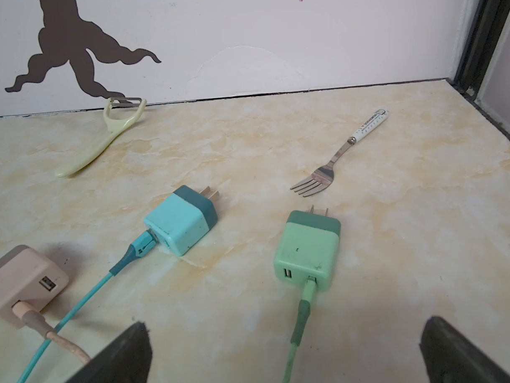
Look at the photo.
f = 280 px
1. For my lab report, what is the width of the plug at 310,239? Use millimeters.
around 41mm
